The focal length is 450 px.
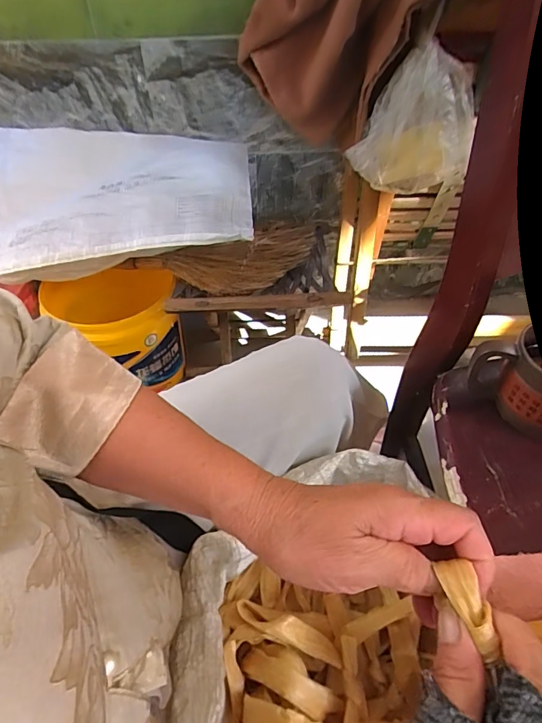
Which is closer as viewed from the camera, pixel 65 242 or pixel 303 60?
pixel 303 60

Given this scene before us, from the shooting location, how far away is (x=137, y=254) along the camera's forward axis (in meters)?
0.81

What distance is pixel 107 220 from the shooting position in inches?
29.75

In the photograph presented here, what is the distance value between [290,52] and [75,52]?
1.314 feet

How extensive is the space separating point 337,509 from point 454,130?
599 millimetres

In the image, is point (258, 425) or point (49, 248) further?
point (49, 248)

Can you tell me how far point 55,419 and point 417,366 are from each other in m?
0.41

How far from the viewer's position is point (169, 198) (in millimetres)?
759

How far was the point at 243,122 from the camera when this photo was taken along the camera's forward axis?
0.89 m

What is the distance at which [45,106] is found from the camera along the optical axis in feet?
2.79

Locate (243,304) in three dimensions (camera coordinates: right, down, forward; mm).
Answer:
(-47, -96, 757)

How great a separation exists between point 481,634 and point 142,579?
0.798 ft

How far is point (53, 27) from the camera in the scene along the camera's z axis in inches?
31.10

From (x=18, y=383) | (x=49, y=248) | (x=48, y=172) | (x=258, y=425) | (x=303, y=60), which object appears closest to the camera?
(x=18, y=383)

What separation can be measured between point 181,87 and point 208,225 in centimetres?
32.8

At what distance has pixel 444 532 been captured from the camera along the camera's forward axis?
0.23 m

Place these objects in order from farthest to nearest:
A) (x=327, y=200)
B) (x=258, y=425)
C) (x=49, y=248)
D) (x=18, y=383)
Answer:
(x=327, y=200) > (x=49, y=248) > (x=258, y=425) > (x=18, y=383)

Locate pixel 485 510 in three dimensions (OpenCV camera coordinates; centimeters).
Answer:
(18.2, 12.6, 38.3)

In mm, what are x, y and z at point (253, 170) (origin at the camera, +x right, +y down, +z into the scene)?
(-39, -412, 960)

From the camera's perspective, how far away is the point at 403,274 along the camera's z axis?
1181 mm

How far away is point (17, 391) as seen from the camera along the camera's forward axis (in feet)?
0.86

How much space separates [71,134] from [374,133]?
0.59m

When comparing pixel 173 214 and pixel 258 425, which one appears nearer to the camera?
pixel 258 425
